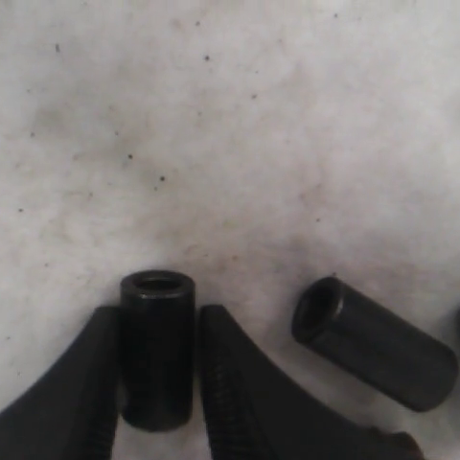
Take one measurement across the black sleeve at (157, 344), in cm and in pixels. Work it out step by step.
Actual size ≈ 3.7 cm
Edge pixels: (157, 270), (157, 431)
Size in the image = 431 − 270 = 161 px
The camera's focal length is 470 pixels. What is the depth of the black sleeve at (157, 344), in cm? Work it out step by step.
Depth = focal length × actual size / size in the image = 470 × 3.7 / 161 = 10.8 cm
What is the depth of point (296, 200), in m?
0.11
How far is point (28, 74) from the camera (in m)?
0.11
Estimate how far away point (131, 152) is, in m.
0.11
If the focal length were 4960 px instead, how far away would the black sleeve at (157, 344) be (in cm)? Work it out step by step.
Depth = focal length × actual size / size in the image = 4960 × 3.7 / 161 = 114.0 cm
